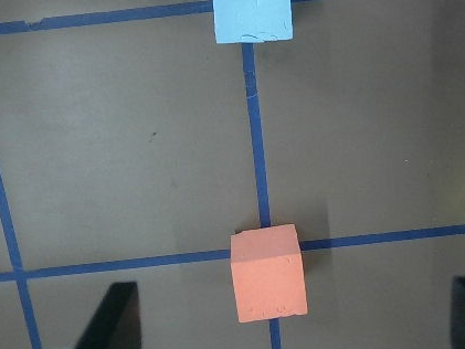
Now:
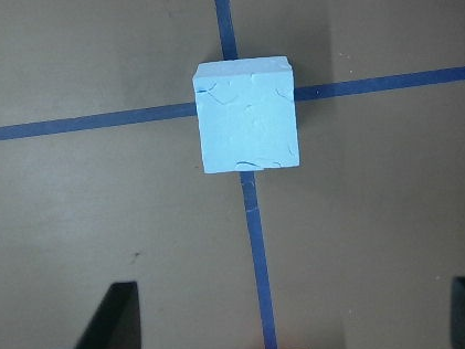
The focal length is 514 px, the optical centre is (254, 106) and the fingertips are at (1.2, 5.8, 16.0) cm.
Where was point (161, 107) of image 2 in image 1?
[180, 4]
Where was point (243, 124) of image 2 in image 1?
[248, 2]
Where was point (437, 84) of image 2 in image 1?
out of view
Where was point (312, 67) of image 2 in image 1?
out of view
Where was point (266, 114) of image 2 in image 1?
out of view
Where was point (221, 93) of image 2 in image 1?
out of view
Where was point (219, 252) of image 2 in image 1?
[223, 133]
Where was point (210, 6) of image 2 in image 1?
out of view
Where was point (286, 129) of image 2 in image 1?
[282, 8]
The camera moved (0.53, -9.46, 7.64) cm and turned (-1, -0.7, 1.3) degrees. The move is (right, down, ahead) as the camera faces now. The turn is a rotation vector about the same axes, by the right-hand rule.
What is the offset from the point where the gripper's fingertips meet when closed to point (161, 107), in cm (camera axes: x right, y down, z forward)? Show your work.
Match in image 1: (180, 4)
Lens distortion: small
Corrected for the turn = (180, 4) rotated by (1, 0.7, -1.3) degrees = (184, -4)
Shift in y = -4 − 107 = -111 px
Pixels from centre = -4 − 106 = -110 px
Depth = (focal length × move down − pixels from centre × move ahead) / shift = (514 × (-9.46) − (-110) × 7.64) / (-111) = (-4862.44 − (-840.4)) / (-111) = -4022.04 / (-111) = 36.2 cm
Right of the camera = (x − centre x) × depth / focal length = (161 − 254) × 36.2 / 514 = -6.5 cm
Down from the camera = (y − centre y) × depth / focal length = (107 − 106) × 36.2 / 514 = 0.1 cm
From the fingertips = (right, down, depth) − fingertips = (-6.5, 0.1, 36.2) − (1.2, 5.8, 16.0) = (-7.7, -5.7, 20.2) cm
Between the fingers? no
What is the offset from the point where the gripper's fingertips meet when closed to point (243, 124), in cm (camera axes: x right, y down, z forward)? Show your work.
Match in image 1: (248, 2)
Lens distortion: small
Corrected for the turn = (248, 2) rotated by (1, 0.7, -1.3) degrees = (252, -7)
Shift in y = -7 − 124 = -131 px
Pixels from centre = -7 − 106 = -113 px
Depth = (focal length × move down − pixels from centre × move ahead) / shift = (514 × (-9.46) − (-113) × 7.64) / (-131) = (-4862.44 − (-863.32)) / (-131) = -3999.12 / (-131) = 30.5 cm
Right of the camera = (x − centre x) × depth / focal length = (243 − 254) × 30.5 / 514 = -0.7 cm
Down from the camera = (y − centre y) × depth / focal length = (124 − 106) × 30.5 / 514 = 1.1 cm
From the fingertips = (right, down, depth) − fingertips = (-0.7, 1.1, 30.5) − (1.2, 5.8, 16.0) = (-1.9, -4.7, 14.5) cm
Between the fingers? no
